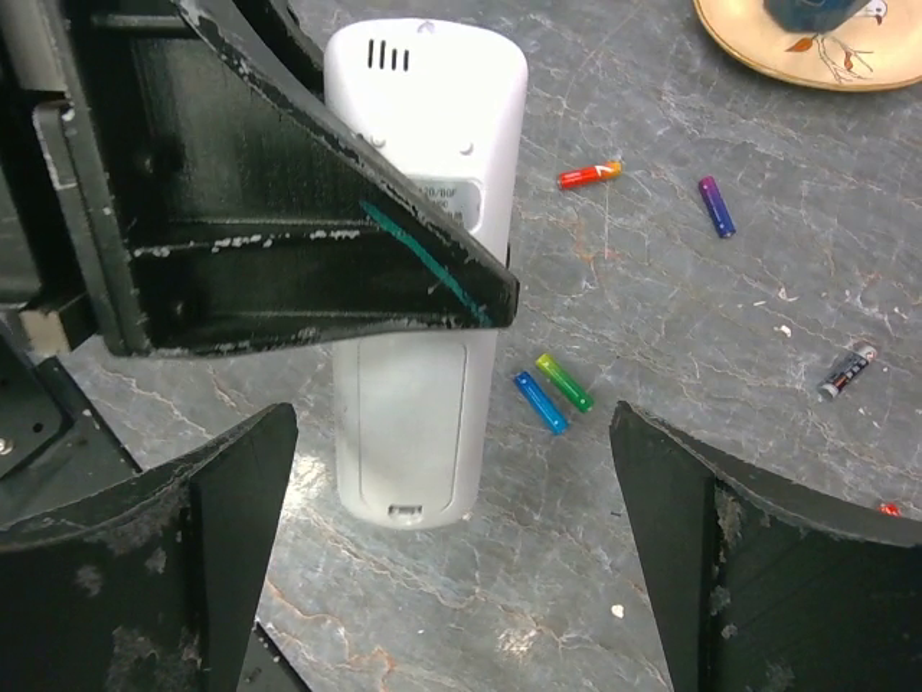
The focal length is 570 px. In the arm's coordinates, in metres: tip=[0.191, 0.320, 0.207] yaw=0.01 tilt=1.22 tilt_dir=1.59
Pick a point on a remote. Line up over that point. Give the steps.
Remote: at (412, 433)
Where the gripper would land: (450, 418)
Error right in the picture ≈ -0.011 m
Error up in the picture ≈ -0.003 m
Picture right, in the arm's axes = (cos(yaw), sin(yaw)) = (cos(0.01), sin(0.01)) = (1.000, 0.010)
Picture up, in the arm's axes = (-sin(yaw), cos(yaw)) = (-0.010, 1.000)
Move = error right × picture right + error up × picture up = -0.011 × (1.000, 0.010) + (-0.003) × (-0.010, 1.000) = (-0.011, -0.003) m
New position = tip + move = (0.191, 0.320) + (-0.011, -0.003) = (0.180, 0.317) m
Length of the move = √((-0.011)² + (-0.003)²) = 0.011 m
Already lined up (within 0.02 m)? 0.011 < 0.02, so yes
